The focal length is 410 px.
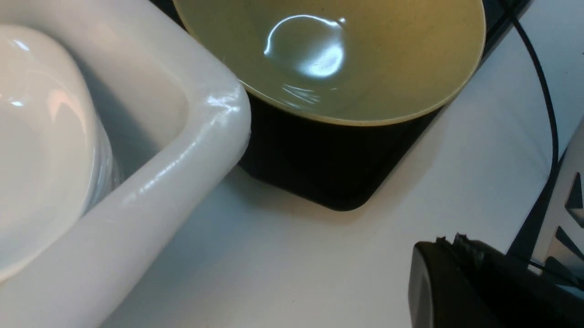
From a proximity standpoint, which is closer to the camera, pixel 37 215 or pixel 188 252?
pixel 37 215

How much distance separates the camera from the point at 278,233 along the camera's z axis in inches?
11.51

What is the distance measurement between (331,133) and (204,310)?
6.20 inches

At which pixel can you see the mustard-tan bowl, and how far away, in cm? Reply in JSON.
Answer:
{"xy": [329, 54], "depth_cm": 35.0}

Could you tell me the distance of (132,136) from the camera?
0.230m

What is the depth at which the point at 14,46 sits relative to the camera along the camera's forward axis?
0.200m

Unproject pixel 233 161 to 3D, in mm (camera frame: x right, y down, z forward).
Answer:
(-23, -3, 157)

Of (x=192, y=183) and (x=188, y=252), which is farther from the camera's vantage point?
(x=188, y=252)

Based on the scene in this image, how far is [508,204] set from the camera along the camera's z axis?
0.341 m

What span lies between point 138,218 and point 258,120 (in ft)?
0.604

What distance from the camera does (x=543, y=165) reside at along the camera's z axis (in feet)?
1.195

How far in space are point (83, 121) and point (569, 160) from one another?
1.270 ft

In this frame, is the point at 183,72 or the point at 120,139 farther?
the point at 120,139

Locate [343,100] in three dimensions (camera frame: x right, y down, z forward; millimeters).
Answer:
(38, -52, 314)

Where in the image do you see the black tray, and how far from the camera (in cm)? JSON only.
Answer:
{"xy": [319, 169], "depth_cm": 30.8}

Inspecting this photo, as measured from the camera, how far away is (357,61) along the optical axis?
0.343 metres

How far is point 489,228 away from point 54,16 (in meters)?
0.322

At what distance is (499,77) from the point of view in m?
0.393

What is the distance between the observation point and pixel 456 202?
1.088ft
